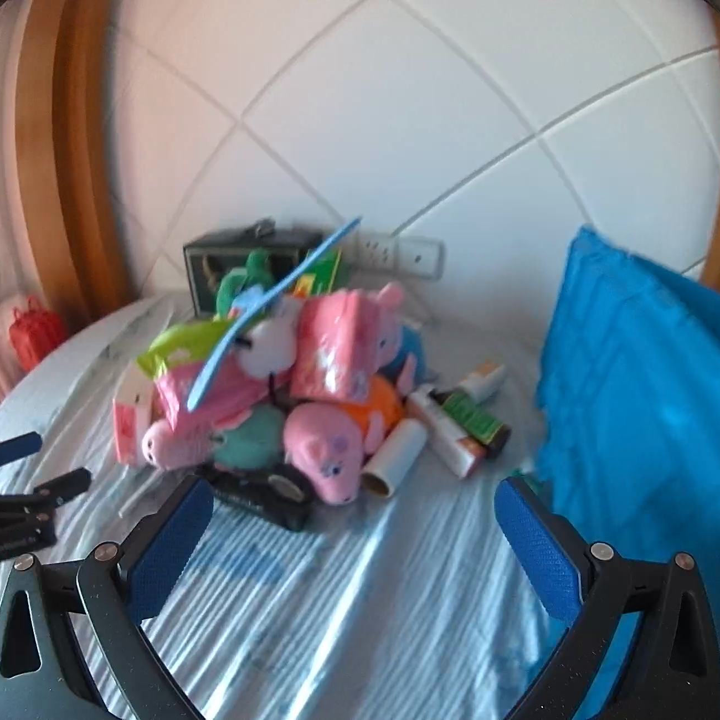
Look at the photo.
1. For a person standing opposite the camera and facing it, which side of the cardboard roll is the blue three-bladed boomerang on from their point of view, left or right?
right
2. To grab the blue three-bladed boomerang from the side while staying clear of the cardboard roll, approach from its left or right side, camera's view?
left
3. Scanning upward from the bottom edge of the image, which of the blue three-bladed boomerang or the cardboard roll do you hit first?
the cardboard roll
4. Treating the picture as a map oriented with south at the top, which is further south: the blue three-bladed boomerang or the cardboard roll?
the blue three-bladed boomerang
